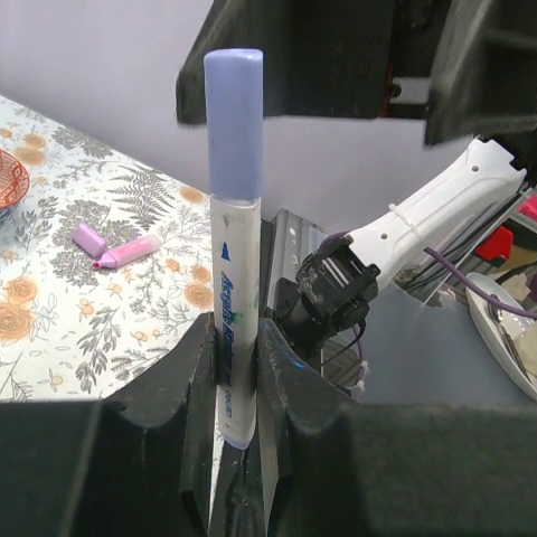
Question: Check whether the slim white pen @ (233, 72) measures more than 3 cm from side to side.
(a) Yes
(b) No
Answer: (b)

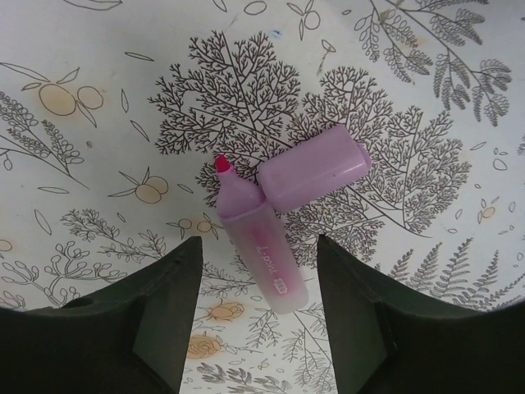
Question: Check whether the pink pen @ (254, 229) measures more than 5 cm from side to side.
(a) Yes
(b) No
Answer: (b)

